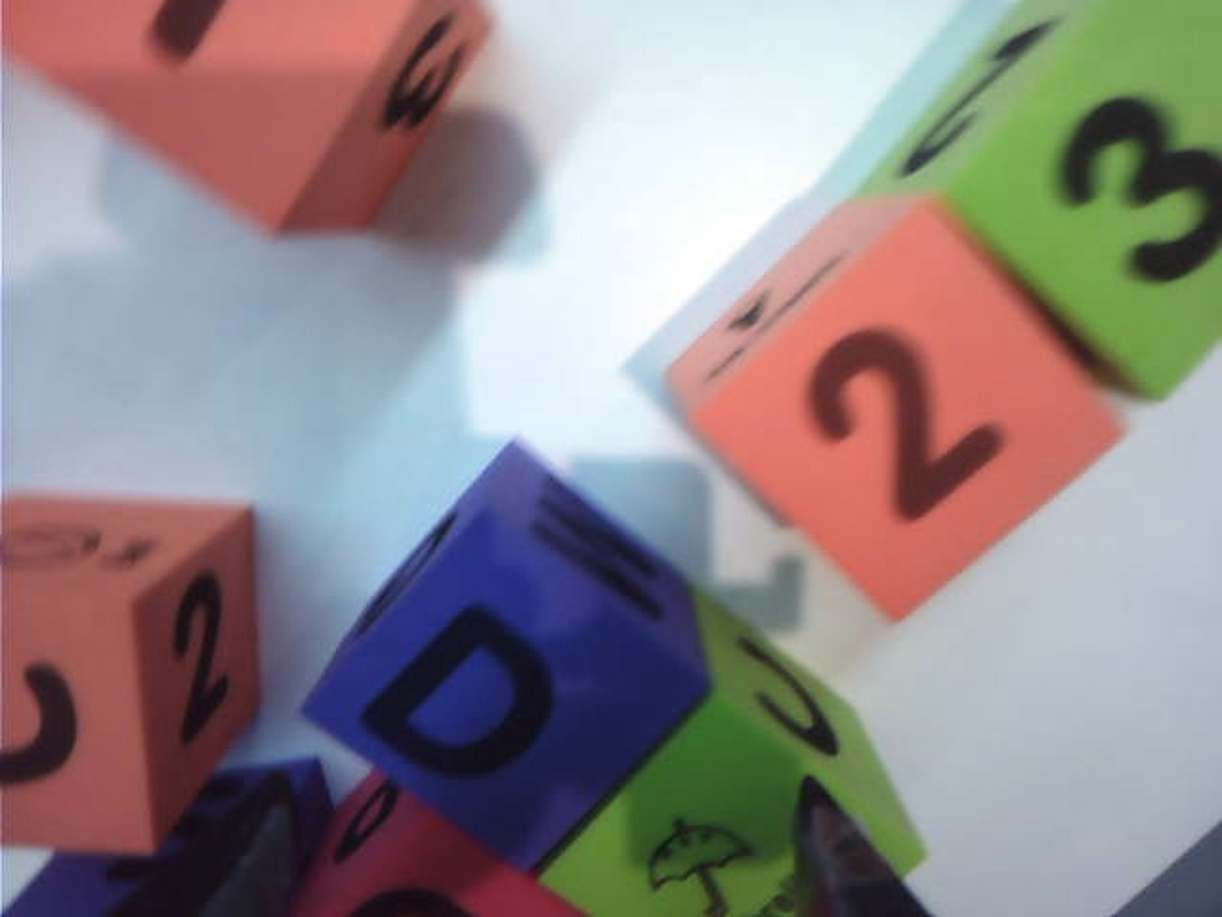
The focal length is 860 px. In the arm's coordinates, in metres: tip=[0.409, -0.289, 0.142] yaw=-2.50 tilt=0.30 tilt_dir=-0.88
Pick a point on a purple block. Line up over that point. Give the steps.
Purple block: at (524, 660)
Going straight down, the gripper lands at: (576, 626)
Offset right in the picture ≈ -0.009 m
Offset up in the picture ≈ -0.006 m
Picture right, in the arm's axes = (cos(yaw), sin(yaw)) = (cos(-2.50), sin(-2.50)) = (-0.801, -0.598)
Picture up, in the arm's axes = (-sin(yaw), cos(yaw)) = (0.598, -0.801)
Move = offset right × picture right + offset up × picture up = -0.009 × (-0.801, -0.598) + (-0.006) × (0.598, -0.801) = (0.004, 0.010) m
New position = tip + move = (0.409, -0.289) + (0.004, 0.010) = (0.413, -0.279) m
Length of the move = √(0.004² + 0.010²) = 0.011 m
Lined up before moving (within 0.02 m)? 0.011 < 0.02, so yes
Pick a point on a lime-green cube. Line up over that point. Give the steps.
Lime-green cube: at (1072, 144)
Going straight down, the gripper lands at: (576, 626)
Offset right in the picture ≈ 0.070 m
Offset up in the picture ≈ 0.077 m
Picture right, in the arm's axes = (cos(yaw), sin(yaw)) = (cos(-2.50), sin(-2.50)) = (-0.801, -0.598)
Picture up, in the arm's axes = (-sin(yaw), cos(yaw)) = (0.598, -0.801)
Move = offset right × picture right + offset up × picture up = 0.070 × (-0.801, -0.598) + 0.077 × (0.598, -0.801) = (-0.010, -0.104) m
New position = tip + move = (0.409, -0.289) + (-0.010, -0.104) = (0.399, -0.393) m
Length of the move = √((-0.010)² + (-0.104)²) = 0.104 m
Lined up before moving (within 0.02 m)? 0.104 ≥ 0.02, so no
